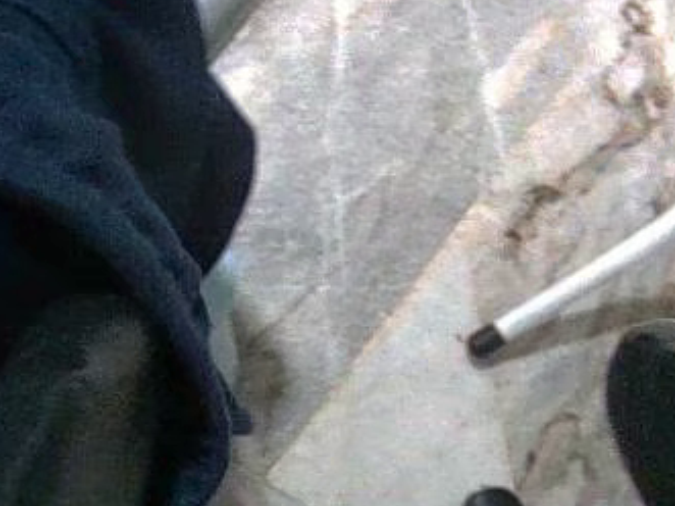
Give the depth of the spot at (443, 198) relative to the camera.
It's about 33in away.
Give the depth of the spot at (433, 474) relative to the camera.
It's about 30in away.
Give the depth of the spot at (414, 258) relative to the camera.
It's about 32in away.
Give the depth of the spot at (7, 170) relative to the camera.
It's about 4in away.
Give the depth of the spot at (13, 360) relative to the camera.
It's about 3in away.
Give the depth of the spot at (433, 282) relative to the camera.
It's about 32in away.
